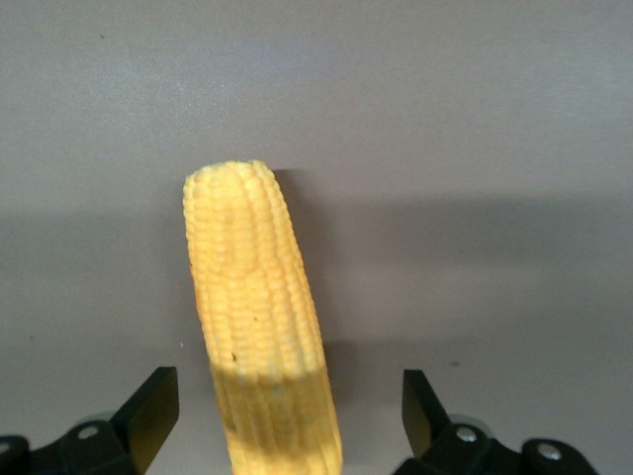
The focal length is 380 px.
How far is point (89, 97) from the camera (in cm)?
17.2
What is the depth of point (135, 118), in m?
0.173
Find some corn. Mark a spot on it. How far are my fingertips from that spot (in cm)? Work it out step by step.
Where the fingertips would meet: at (293, 378), depth ≈ 16.4 cm
Corn: at (253, 299), depth ≈ 13.9 cm
Ahead = object depth − fingertip depth = 13.9 − 16.4 = -2.5 cm
Right of the fingertips ≈ -1.3 cm
Down from the fingertips ≈ -3.8 cm
Straight-line distance = √(ahead² + right² + down²) = √((-2.5)² + (-1.3)² + (-3.8)²) = 4.7 cm
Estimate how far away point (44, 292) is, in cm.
19.2
